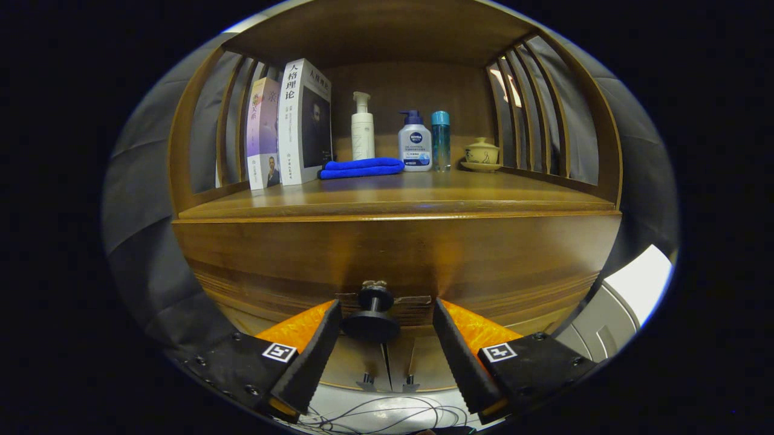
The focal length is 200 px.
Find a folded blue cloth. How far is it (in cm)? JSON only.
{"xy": [361, 167], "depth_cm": 34.1}
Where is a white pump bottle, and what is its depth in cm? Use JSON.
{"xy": [363, 127], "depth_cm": 37.5}
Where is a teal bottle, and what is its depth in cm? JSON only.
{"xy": [441, 139], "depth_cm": 37.2}
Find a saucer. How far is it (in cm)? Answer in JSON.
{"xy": [481, 168], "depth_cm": 38.6}
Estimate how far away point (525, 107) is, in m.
0.247
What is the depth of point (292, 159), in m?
0.264
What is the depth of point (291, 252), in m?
0.120
